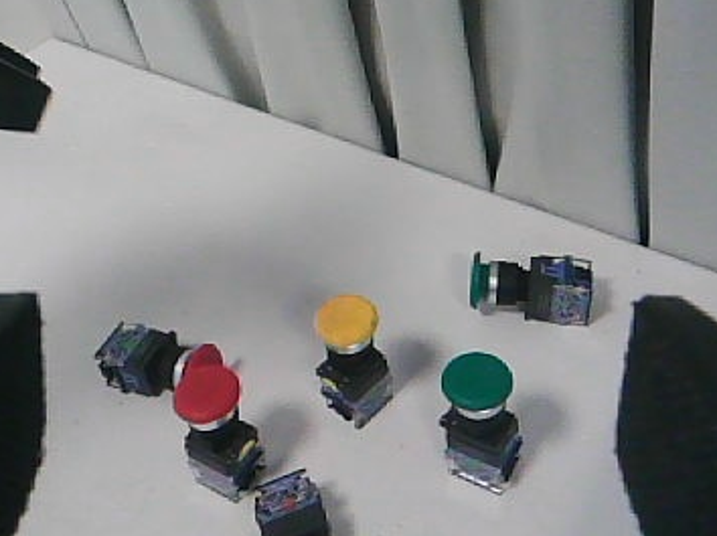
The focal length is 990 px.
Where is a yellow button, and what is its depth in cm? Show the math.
Location: (349, 316)
Opposite edges: (316, 322), (377, 322)
Size in the image = 377 − 316 = 61 px
Actual size ≈ 3.5 cm
Depth = focal length × actual size ÷ size in the image = 990 × 3.5 ÷ 61 = 56.8 cm
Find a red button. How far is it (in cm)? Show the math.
Location: (205, 397)
Opposite edges: (175, 394), (240, 394)
Size in the image = 240 − 175 = 65 px
Actual size ≈ 3.7 cm
Depth = focal length × actual size ÷ size in the image = 990 × 3.7 ÷ 65 = 56.4 cm
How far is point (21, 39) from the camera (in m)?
1.030
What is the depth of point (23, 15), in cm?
102.3
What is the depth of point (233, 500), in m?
0.584
